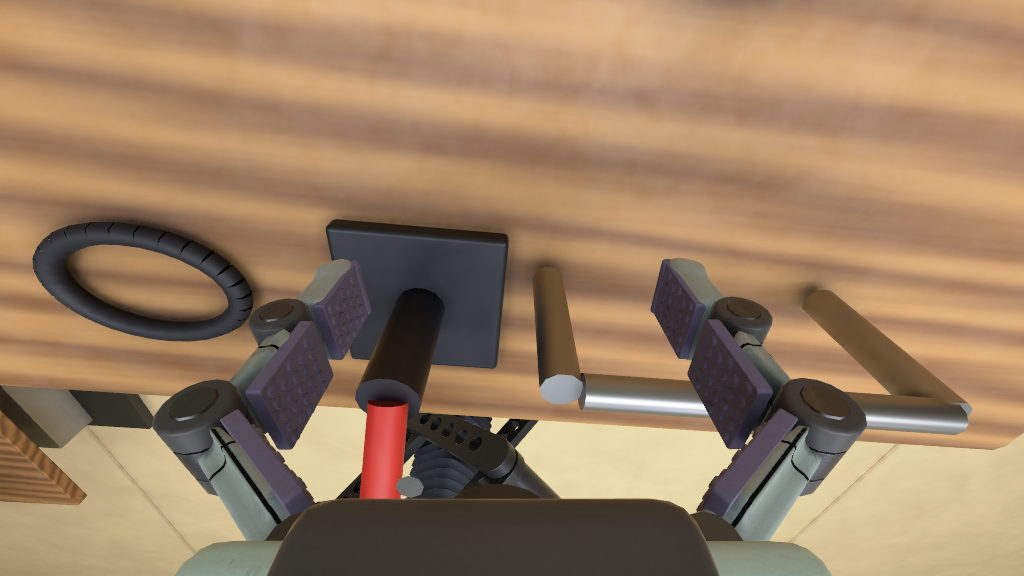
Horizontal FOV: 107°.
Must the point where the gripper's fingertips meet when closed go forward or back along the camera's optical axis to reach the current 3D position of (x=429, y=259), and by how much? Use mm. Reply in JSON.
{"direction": "forward", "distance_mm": 115}

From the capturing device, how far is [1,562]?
103.73 inches

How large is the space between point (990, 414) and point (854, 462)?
6.840ft

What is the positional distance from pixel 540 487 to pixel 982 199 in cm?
55.1

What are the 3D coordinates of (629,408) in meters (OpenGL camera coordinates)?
(0.056, -0.057, -0.180)

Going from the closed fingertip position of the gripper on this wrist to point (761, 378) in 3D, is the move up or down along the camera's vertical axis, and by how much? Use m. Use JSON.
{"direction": "down", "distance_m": 0.022}

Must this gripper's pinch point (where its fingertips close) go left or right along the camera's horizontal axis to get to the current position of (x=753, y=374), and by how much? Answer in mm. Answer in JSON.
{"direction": "right", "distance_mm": 56}

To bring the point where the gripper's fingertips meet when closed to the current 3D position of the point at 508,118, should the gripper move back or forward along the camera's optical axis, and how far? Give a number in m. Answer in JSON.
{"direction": "forward", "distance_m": 0.080}

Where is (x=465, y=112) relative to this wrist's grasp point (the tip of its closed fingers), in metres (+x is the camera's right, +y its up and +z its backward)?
(-0.026, 0.100, -0.078)

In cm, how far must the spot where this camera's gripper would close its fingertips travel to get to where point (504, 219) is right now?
12.3

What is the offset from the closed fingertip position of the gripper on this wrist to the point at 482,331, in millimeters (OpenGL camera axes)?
(-22, -35, -150)

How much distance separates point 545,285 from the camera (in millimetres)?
245

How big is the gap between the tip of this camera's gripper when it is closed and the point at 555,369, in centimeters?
6.4

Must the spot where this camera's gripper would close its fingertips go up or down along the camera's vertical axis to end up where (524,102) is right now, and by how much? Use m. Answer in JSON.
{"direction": "up", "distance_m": 0.104}

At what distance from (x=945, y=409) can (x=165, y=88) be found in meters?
0.444

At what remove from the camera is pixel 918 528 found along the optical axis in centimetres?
223.8

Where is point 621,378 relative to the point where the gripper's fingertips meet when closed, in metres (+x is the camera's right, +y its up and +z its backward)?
(0.054, -0.046, -0.045)

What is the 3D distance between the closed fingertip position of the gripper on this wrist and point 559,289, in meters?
0.107

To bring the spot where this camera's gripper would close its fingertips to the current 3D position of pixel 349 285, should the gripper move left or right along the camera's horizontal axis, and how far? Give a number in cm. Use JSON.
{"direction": "left", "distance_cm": 5.4}

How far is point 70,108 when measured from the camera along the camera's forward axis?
0.219m
